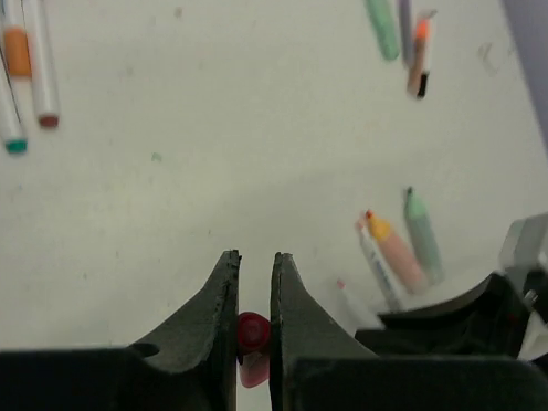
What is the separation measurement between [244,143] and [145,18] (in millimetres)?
125

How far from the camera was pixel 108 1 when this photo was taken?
12.71 inches

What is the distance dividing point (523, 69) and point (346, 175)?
460 mm

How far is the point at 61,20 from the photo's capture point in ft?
0.996

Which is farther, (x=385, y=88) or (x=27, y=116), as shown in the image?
(x=385, y=88)

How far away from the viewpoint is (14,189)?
27.6cm

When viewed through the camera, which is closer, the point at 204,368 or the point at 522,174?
the point at 204,368

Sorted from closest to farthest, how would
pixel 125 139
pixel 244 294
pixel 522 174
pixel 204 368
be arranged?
pixel 204 368 → pixel 125 139 → pixel 244 294 → pixel 522 174

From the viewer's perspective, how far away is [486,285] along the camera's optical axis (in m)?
0.272

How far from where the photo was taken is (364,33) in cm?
46.0

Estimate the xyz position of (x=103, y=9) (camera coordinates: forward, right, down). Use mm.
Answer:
(320, -128, -147)

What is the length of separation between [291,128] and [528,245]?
0.227 m

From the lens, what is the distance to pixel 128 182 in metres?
0.312

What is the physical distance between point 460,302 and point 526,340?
5.7 centimetres

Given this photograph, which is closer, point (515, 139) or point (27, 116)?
point (27, 116)

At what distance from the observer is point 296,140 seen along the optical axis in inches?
15.46

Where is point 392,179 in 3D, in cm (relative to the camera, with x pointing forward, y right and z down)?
(44.8, 12.5, -2.8)

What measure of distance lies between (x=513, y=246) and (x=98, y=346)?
0.856 ft

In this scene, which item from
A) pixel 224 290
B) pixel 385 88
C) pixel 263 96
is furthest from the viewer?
pixel 385 88

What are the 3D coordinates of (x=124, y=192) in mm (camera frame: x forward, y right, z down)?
(309, -106, -9)

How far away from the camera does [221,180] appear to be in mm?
349

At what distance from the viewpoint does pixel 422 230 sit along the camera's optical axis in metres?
0.443

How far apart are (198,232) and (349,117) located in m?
0.199
